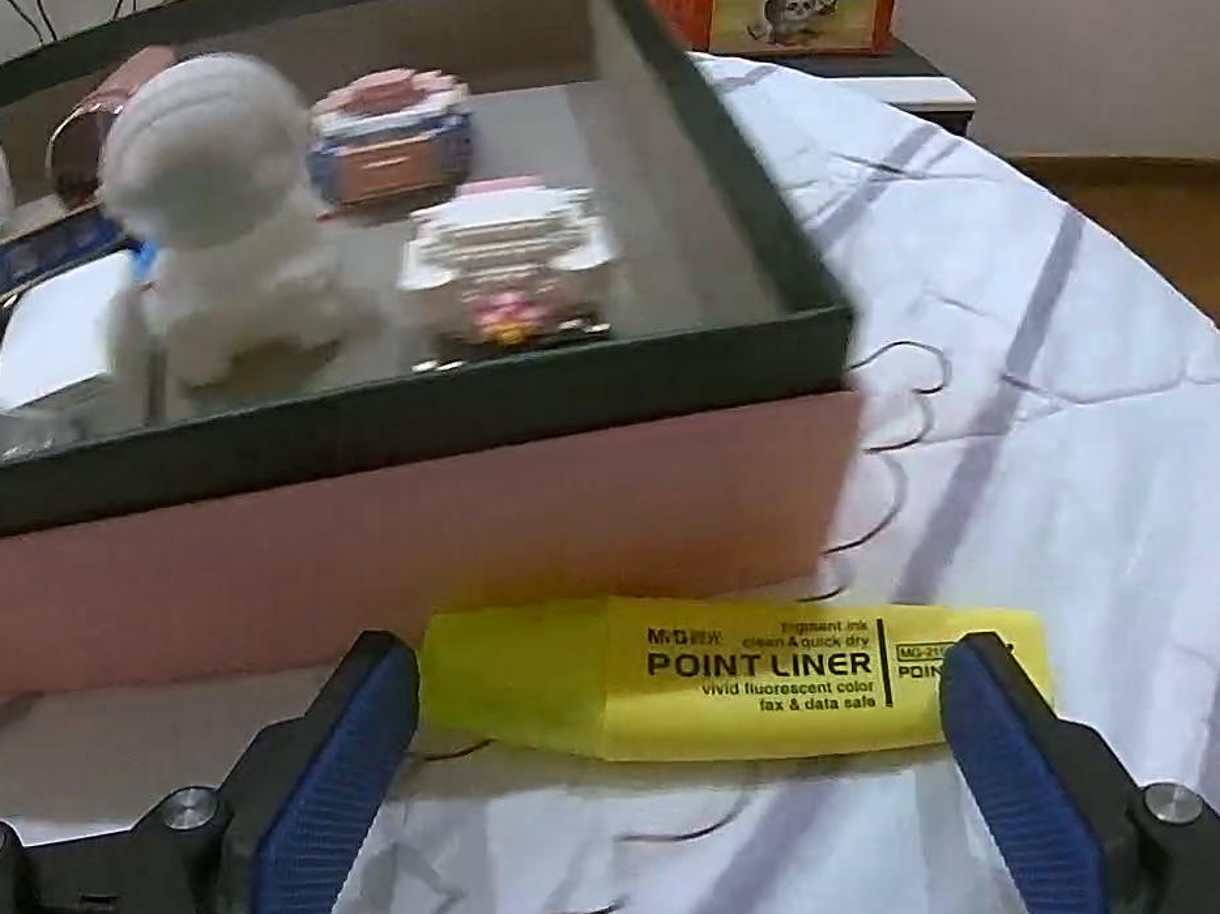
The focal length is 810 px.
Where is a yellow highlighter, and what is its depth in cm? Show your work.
Location: (738, 679)
Edges: (734, 599), (734, 764)
Size in pixels = 764 - 599 = 165 px
Actual size ≈ 2.6 cm
Distance from the camera = focal length · actual size / size in pixels = 810 · 2.6 / 165 = 12.8 cm
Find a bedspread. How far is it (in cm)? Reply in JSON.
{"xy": [1084, 455], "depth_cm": 16.2}
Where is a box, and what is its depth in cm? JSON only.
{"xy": [274, 533], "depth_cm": 10.2}
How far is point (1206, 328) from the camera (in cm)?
19.8
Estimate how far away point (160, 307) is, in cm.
15.5
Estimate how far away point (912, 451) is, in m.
0.162
